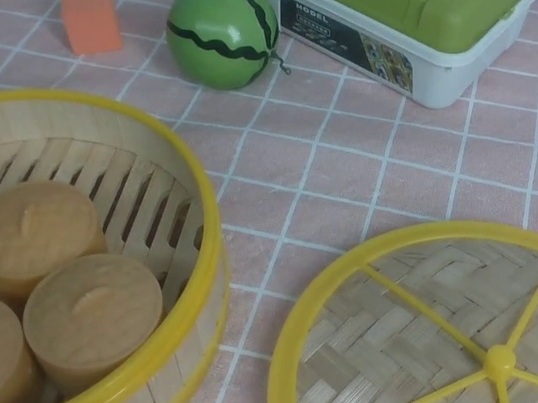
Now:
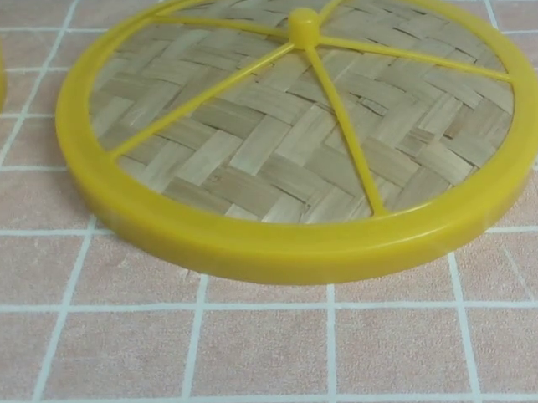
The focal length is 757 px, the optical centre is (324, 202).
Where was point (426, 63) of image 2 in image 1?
out of view
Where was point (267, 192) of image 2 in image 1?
out of view
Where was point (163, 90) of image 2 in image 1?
[362, 386]
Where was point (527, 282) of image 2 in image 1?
out of view
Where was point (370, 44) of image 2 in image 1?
out of view
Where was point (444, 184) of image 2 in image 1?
out of view
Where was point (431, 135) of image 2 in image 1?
out of view
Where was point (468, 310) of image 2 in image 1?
out of view
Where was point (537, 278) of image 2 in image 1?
out of view
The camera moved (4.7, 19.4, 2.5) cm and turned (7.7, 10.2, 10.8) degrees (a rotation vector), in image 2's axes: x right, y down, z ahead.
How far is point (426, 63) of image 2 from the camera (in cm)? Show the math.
Match in image 1: out of view, so can't triangulate
Estimated depth: about 35.3 cm
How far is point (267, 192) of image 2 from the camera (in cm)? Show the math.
Match in image 1: out of view, so can't triangulate
Estimated depth: about 29.6 cm
